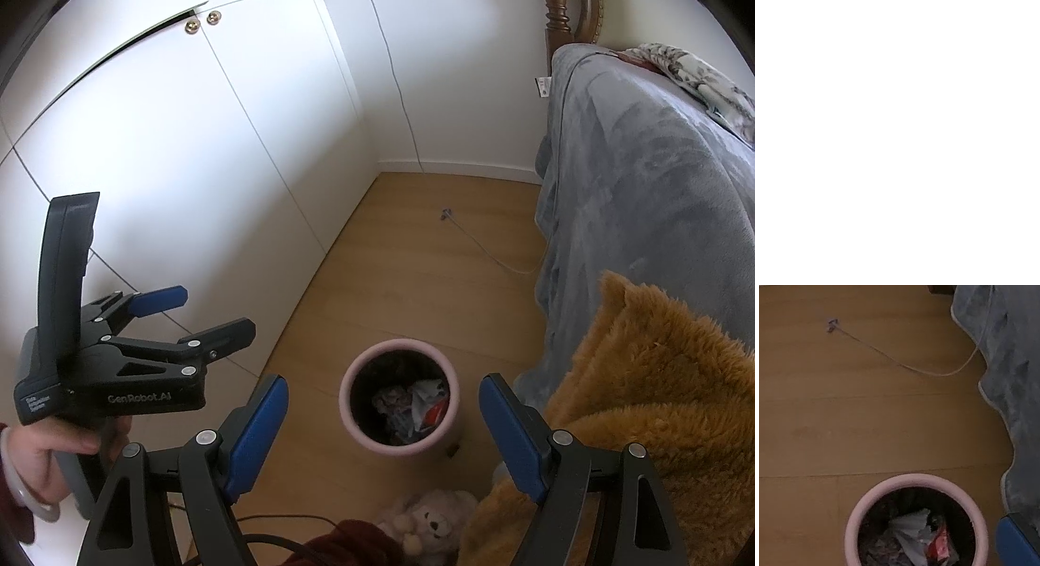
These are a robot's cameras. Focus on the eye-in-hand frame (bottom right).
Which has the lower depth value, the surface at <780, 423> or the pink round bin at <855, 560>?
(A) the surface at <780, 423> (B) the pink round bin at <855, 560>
B
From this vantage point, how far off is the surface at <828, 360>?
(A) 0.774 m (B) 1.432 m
A
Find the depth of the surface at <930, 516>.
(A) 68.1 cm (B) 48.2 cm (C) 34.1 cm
B
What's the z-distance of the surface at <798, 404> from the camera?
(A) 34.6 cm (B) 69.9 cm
B
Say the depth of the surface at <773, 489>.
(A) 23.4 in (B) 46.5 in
A
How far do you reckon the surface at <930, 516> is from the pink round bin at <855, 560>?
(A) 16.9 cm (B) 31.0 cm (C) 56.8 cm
A
